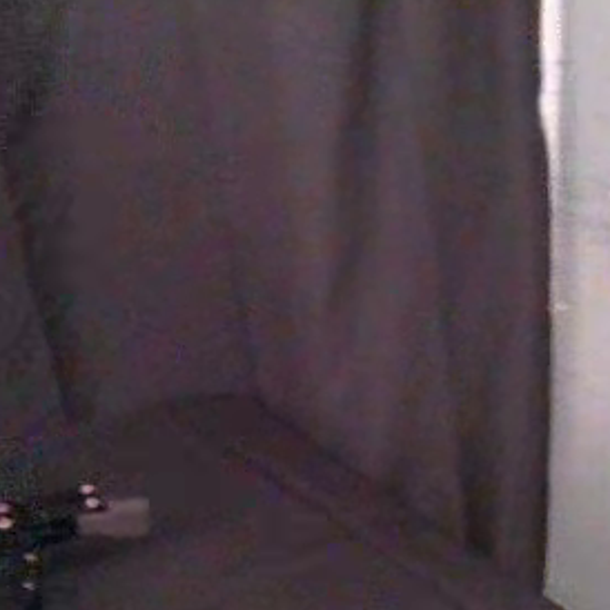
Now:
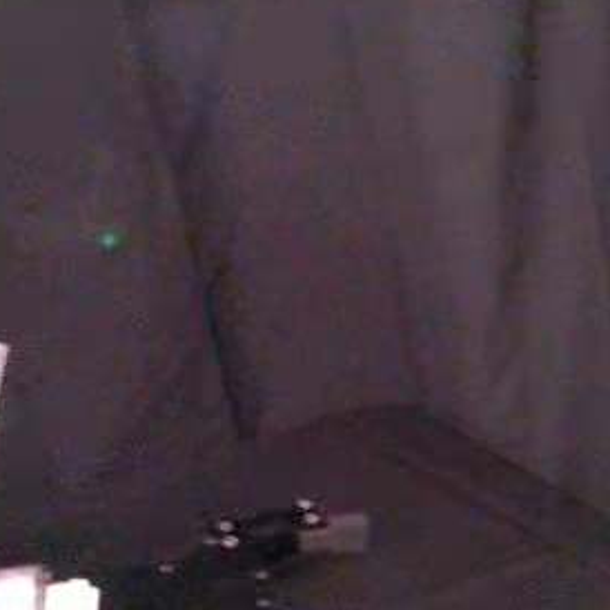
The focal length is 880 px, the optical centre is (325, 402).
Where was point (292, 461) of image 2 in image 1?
[119, 446]
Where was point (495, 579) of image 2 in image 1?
[296, 567]
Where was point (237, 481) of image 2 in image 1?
[60, 465]
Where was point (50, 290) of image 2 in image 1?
out of view
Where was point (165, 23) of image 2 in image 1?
out of view
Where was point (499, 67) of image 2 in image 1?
[338, 67]
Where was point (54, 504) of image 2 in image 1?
out of view
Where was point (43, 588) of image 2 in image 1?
out of view
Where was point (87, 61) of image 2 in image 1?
out of view
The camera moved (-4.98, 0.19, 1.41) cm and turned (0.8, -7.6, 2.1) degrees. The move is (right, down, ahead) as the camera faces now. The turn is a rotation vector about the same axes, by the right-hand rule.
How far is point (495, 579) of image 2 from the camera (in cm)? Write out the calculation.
Same point in image 1: (296, 567)
Lens distortion: small
With the camera's turn undone = (296, 567) rotated by (-0.8, 7.6, -2.1) degrees = (419, 579)
Shift in x = 419 - 495 = -76 px
Pixels from centre = 419 - 325 = 94 px
Depth = (focal length * move right - pixels from centre * move ahead) / shift = (880 * (-4.98) - 94 * 1.41) / (-76) = (-4382.4 - 132.54) / (-76) = -4514.94 / (-76) = 59.4 cm
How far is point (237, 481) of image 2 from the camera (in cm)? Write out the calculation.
Same point in image 1: (60, 465)
Lens distortion: small
With the camera's turn undone = (60, 465) rotated by (-0.8, 7.6, -2.1) degrees = (185, 483)
Shift in x = 185 - 237 = -52 px
Pixels from centre = 185 - 325 = -140 px
Depth = (focal length * move right - pixels from centre * move ahead) / shift = (880 * (-4.98) - (-140) * 1.41) / (-52) = (-4382.4 - (-197.4)) / (-52) = -4185 / (-52) = 80.5 cm
